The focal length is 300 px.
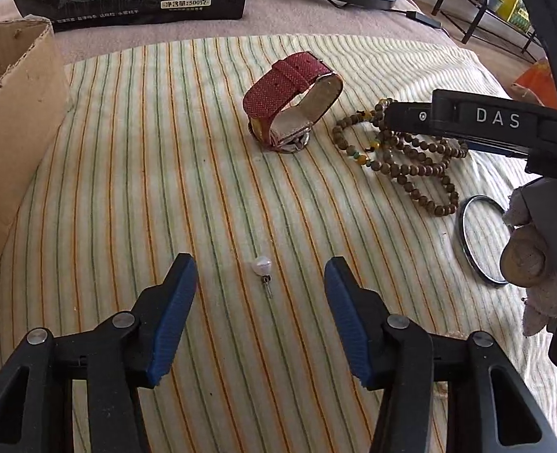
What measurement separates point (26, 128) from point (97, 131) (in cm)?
4.7

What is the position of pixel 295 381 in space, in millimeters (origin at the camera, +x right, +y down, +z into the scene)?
(8, 68, 120)

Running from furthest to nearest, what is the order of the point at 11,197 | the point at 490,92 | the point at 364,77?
1. the point at 490,92
2. the point at 364,77
3. the point at 11,197

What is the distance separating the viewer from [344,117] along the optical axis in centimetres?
19.1

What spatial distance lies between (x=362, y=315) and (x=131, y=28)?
0.28m

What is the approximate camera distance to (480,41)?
1.39 m

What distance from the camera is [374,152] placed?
18.8cm

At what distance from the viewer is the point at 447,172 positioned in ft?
0.65

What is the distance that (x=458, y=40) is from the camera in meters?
1.23

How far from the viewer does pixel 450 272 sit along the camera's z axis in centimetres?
16.2

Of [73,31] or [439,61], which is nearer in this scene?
[73,31]

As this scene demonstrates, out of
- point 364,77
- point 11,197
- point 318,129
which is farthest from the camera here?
point 364,77

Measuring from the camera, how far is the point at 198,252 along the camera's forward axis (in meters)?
0.14

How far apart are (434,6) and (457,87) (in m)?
1.99

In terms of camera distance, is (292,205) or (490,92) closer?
(292,205)

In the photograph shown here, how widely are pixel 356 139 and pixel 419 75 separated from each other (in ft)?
0.45

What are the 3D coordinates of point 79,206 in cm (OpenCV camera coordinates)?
(-9.9, -0.7, 12.8)

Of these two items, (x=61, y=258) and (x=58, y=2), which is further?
(x=58, y=2)

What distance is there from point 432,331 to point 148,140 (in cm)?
19.0

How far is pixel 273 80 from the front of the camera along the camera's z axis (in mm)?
131

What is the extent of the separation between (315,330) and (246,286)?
37mm

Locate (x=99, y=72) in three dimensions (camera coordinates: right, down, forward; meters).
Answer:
(-0.128, -0.107, 0.169)

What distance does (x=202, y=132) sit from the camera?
0.17 meters
